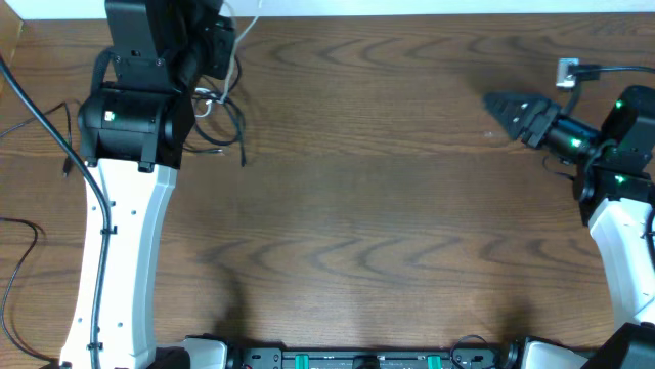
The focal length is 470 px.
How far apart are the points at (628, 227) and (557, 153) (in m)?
0.17
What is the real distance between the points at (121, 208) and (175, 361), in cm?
16.3
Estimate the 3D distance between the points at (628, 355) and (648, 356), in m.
0.01
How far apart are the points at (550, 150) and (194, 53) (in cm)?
48.8
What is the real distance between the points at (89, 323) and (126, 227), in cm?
8.3
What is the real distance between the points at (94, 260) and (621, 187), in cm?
56.7
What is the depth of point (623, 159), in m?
0.58
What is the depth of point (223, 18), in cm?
53.2
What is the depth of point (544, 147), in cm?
65.7
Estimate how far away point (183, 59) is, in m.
0.46
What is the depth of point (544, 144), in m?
0.65
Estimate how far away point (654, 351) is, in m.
0.40
